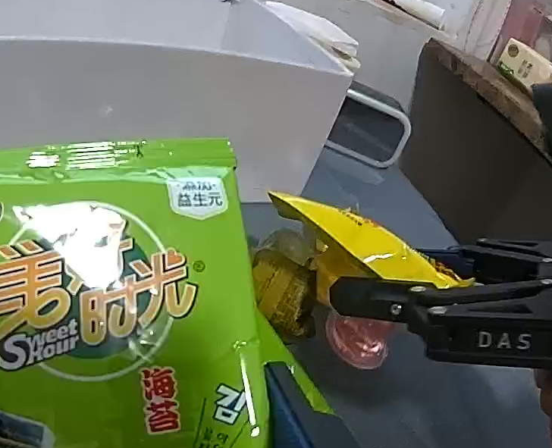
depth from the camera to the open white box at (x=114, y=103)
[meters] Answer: 0.250m
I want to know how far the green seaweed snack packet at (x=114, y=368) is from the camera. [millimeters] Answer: 93mm
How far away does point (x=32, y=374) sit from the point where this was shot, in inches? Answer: 3.3in
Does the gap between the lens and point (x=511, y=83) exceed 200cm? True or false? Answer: false
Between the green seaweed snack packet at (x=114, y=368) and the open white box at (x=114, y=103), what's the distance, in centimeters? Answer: 19.5cm
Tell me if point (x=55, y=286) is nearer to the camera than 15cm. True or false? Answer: true
